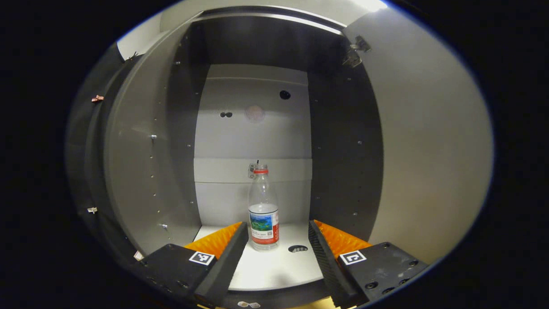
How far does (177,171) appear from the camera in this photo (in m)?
0.250

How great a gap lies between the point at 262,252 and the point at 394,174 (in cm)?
31.6

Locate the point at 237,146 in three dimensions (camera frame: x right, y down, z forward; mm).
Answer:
(-102, -24, 392)

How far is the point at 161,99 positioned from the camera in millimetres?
159

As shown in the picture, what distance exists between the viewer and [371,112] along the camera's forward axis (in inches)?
7.90

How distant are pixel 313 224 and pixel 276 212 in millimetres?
161

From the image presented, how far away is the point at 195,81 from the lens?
29.2 centimetres

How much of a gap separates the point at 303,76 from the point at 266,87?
160 mm

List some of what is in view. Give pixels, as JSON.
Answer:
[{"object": "clear plastic bottle", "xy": [263, 207]}, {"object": "dark side wall", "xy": [139, 162]}, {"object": "white cabinet floor", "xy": [278, 265]}]

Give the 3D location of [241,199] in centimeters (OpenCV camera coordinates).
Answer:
(-9.5, 14.7, 38.8)

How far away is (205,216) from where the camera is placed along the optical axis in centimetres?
36.1

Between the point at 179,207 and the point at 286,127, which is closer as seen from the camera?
the point at 179,207

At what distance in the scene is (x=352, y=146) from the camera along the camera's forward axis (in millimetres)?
259

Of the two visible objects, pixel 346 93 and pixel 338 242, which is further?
pixel 346 93

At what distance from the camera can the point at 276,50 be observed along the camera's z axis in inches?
12.36

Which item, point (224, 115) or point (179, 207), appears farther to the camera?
point (224, 115)

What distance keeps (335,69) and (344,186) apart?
32.9cm

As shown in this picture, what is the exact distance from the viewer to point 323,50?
0.285m
